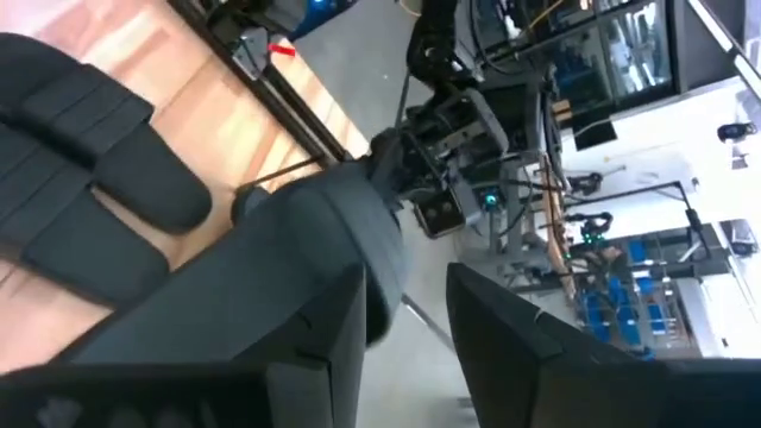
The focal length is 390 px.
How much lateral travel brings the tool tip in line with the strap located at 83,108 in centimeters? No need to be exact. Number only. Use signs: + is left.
31

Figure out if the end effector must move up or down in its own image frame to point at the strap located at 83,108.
up

